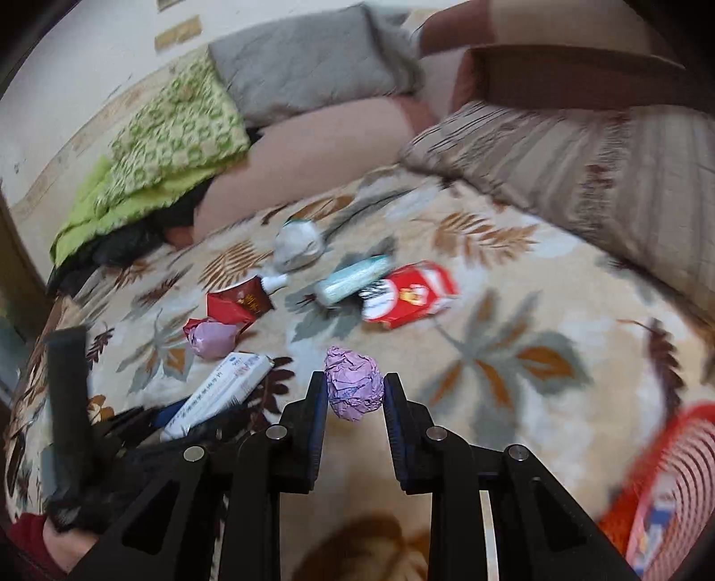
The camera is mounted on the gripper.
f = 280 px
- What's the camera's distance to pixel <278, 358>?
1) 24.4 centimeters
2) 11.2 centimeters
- 1)
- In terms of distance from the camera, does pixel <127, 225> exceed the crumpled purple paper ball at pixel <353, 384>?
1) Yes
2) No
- 1)
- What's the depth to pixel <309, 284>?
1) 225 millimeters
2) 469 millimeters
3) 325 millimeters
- 3)
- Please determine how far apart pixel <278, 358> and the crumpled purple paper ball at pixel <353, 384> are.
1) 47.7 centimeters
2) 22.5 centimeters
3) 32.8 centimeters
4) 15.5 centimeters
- 4)
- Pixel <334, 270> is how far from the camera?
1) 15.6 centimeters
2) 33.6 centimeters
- 2)
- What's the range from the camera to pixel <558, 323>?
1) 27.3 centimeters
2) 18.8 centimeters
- 2)
